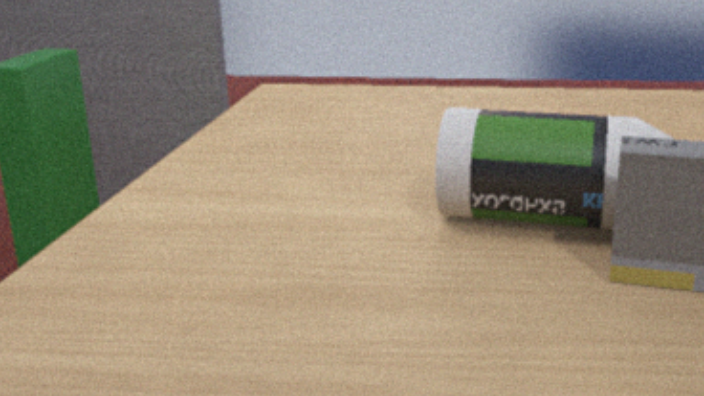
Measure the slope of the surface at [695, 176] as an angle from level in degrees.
roughly 90°
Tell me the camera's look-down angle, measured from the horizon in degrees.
roughly 21°
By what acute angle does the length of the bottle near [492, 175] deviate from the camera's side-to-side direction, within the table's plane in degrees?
roughly 18°
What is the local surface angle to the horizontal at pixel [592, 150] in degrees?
roughly 50°
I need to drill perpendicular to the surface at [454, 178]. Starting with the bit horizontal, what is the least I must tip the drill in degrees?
roughly 1°
